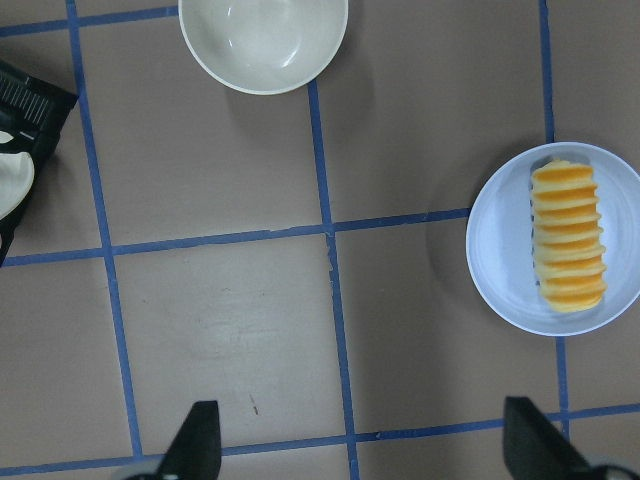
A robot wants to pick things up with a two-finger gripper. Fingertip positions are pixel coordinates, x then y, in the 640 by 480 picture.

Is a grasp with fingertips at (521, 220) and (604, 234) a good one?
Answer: Yes

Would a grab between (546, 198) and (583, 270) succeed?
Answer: No

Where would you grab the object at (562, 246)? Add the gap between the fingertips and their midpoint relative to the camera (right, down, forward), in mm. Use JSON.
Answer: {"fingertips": [[523, 240], [606, 228]], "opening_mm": 86, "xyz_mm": [248, -5, 477]}

